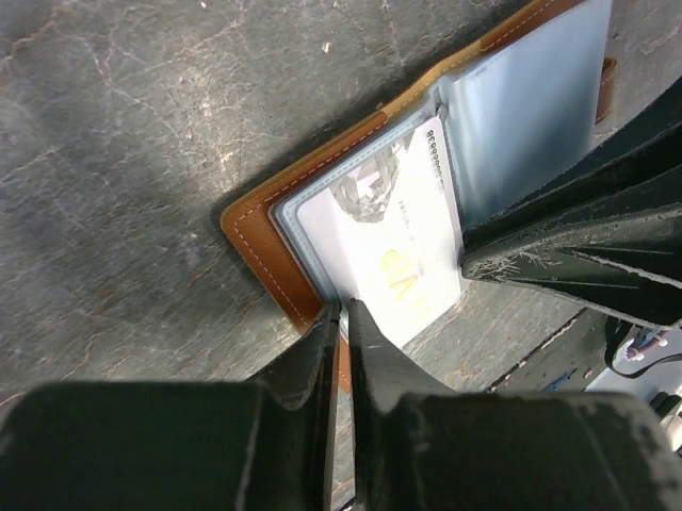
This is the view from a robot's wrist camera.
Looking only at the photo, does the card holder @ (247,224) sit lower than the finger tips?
no
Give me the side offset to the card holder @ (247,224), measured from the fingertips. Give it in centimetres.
2.6 cm to the left
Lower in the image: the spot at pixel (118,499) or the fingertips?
the spot at pixel (118,499)
